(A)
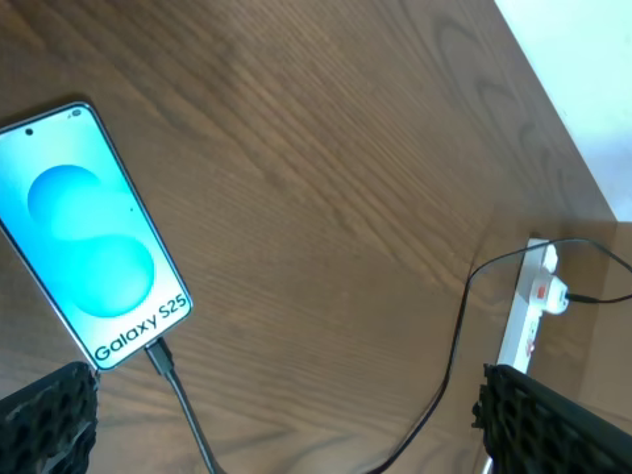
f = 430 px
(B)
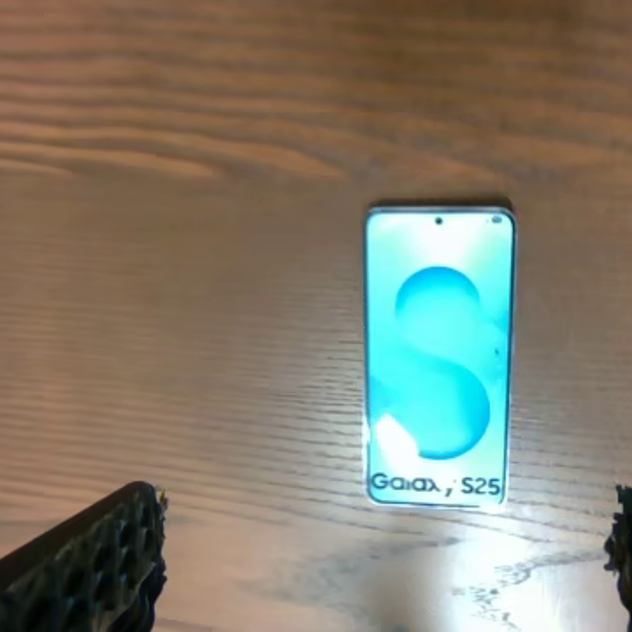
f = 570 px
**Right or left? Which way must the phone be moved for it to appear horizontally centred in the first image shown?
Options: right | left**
right

